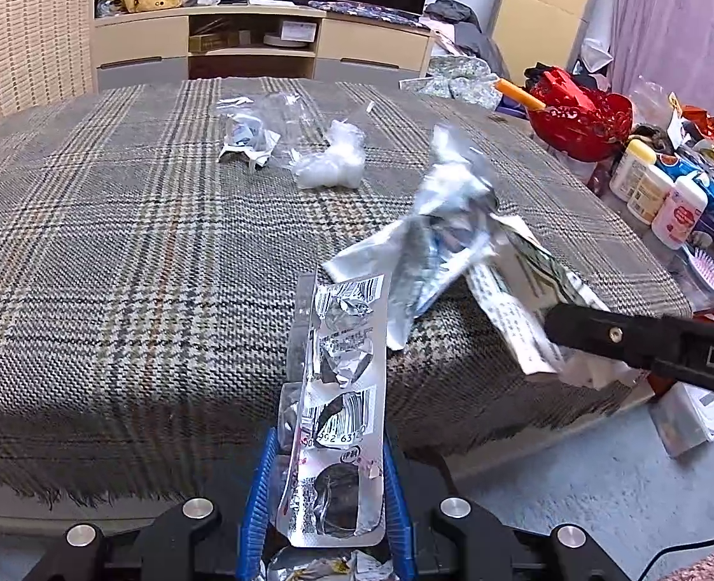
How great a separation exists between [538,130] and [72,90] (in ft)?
3.619

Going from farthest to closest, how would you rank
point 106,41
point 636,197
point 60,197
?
point 106,41
point 636,197
point 60,197

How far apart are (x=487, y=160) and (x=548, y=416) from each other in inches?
11.86

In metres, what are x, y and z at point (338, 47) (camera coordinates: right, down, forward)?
(-0.056, -0.992, 1.377)

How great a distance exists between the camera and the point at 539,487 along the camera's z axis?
1.839 ft

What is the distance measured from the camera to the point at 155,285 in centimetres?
19.6

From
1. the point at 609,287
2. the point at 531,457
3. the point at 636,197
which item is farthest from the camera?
the point at 531,457

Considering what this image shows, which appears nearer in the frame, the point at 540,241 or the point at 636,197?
the point at 540,241

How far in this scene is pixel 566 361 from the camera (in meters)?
0.167

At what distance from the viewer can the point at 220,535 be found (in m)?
0.064

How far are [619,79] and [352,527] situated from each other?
236.5 cm

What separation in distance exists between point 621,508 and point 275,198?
795mm

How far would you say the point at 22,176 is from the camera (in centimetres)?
26.4

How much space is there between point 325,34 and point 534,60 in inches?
41.30

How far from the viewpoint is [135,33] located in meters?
1.080

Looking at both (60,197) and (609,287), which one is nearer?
(60,197)

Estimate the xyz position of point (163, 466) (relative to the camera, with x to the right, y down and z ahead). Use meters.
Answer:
(-0.120, 0.107, 0.205)

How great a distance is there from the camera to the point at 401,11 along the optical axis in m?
1.599

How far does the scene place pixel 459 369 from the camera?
213mm

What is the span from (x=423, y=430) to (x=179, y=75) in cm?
157.2

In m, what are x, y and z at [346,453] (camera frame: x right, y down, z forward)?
(-0.003, 0.047, 0.106)

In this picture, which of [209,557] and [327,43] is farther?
[327,43]

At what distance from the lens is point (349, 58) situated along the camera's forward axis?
1426mm
